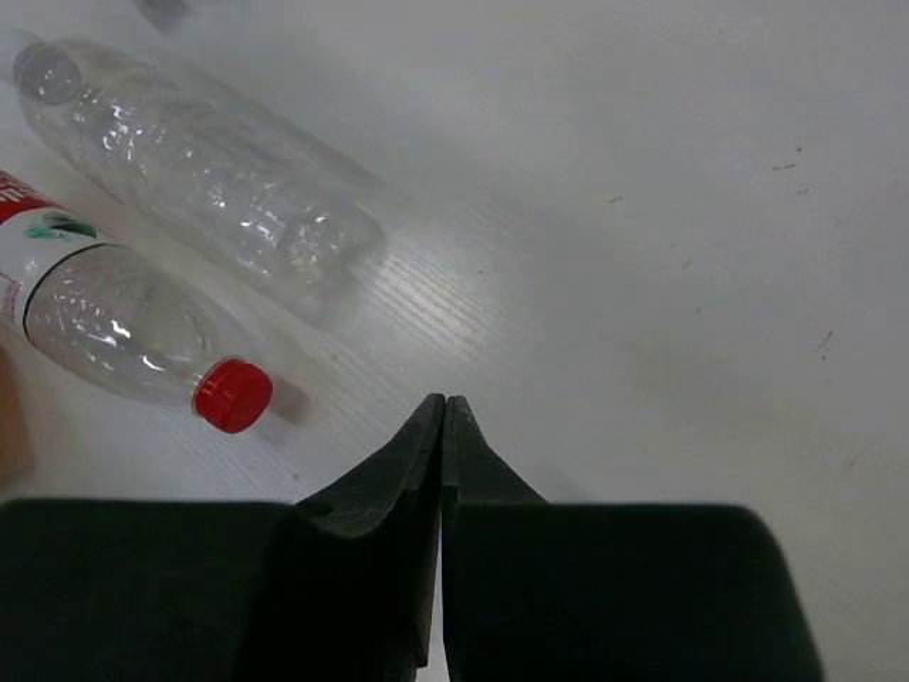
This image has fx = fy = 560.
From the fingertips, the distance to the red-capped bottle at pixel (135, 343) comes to 0.182 m.
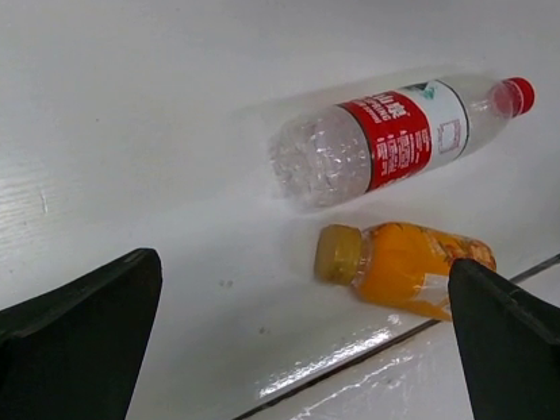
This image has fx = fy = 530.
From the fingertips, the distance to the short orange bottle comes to 0.204 m.
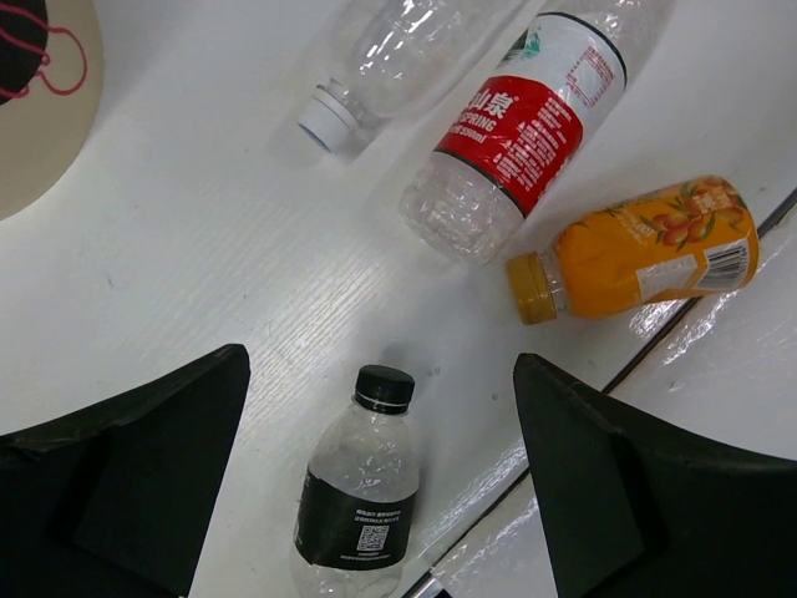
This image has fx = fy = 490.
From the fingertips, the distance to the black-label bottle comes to 0.128 m.
